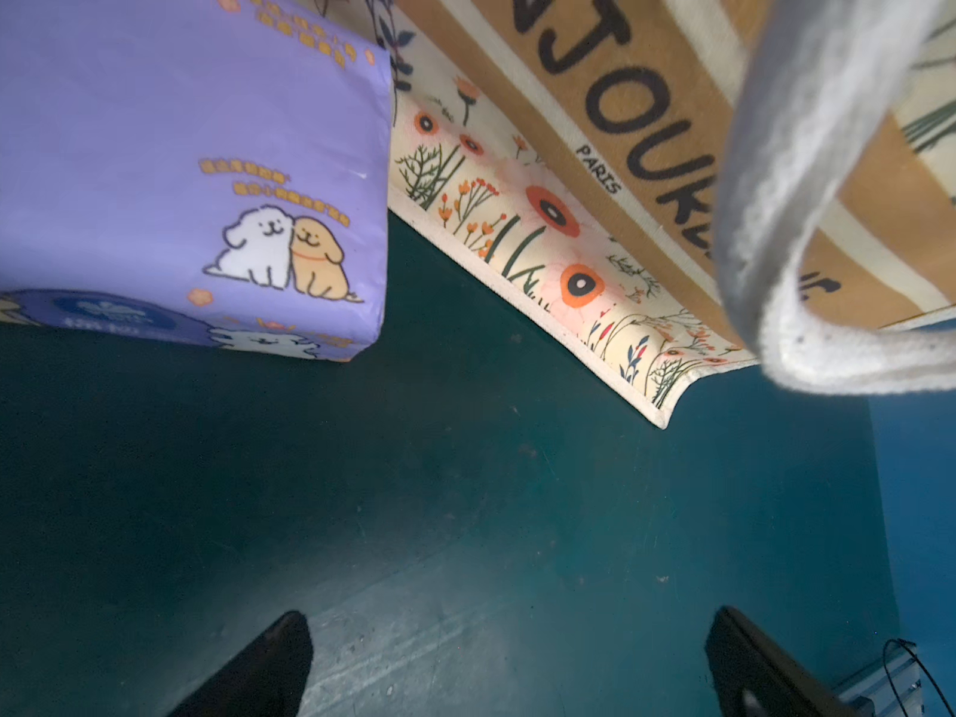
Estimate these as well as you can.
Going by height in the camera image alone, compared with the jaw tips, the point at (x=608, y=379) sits higher.
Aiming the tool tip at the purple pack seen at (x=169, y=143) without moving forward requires 8cm to the left and 9cm up.
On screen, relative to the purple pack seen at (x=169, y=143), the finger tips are lower.
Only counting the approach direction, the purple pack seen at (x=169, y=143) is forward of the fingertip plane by 5cm.
